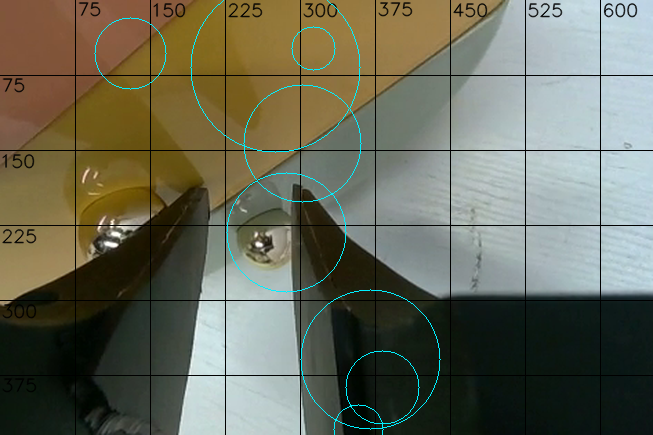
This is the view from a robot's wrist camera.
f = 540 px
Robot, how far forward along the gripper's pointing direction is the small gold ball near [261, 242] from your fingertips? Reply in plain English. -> Along the tool axis, the small gold ball near [261, 242] sits beyond the tool tip by 14 mm.
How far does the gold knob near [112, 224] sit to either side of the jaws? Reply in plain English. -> To be in line with the gold knob near [112, 224], the fingertips should slide 31 mm left.
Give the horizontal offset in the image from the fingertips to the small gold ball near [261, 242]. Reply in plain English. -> In the left-right direction, the small gold ball near [261, 242] is displaced from the claw by 3 mm right.
